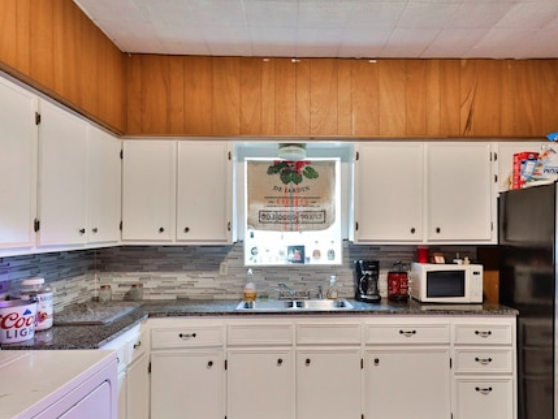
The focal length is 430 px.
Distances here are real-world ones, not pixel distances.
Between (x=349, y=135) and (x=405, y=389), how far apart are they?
177cm

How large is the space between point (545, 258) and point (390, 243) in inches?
38.1

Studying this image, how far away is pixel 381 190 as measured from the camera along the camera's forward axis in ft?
9.78

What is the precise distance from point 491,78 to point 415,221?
1.27 metres

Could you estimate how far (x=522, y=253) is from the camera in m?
2.65

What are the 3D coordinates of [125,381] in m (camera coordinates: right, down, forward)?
(-0.81, 0.92, 2.31)

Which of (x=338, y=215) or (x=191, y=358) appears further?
(x=338, y=215)

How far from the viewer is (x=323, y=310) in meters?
2.74

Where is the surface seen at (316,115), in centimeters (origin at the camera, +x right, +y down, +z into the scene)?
(29, -70, 322)

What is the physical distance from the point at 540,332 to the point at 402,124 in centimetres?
169

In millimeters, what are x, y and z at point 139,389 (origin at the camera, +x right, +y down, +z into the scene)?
(-811, 1061, 2551)

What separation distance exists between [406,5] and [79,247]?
2.28 meters

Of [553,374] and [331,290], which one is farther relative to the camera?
[331,290]

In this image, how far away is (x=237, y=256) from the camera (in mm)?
3287

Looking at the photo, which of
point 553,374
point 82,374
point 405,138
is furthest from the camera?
point 405,138

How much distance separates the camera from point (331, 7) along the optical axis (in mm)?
2489

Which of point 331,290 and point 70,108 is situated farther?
point 331,290

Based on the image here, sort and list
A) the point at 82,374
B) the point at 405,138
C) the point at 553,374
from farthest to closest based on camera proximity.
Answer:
the point at 405,138
the point at 553,374
the point at 82,374

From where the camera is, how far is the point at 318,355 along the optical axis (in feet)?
8.91

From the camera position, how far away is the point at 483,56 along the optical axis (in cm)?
312

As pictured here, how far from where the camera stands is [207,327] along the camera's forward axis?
2746 millimetres

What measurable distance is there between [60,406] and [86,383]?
174 mm

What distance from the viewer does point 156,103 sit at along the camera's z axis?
327cm
